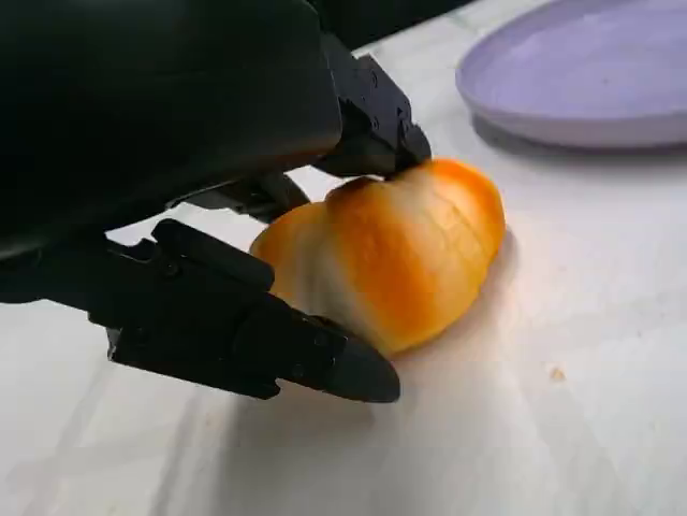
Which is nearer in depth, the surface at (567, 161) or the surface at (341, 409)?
I'd say the surface at (341, 409).

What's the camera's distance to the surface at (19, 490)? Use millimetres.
It's about 162 mm away.

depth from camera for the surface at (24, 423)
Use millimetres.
191 mm.

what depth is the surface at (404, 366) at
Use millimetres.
Around 144 mm.

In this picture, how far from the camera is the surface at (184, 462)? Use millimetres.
Approximately 145 mm.

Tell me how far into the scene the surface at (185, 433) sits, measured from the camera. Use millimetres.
Somewhere near 154 mm.

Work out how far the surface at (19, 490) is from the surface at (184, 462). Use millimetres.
I get 75 mm.

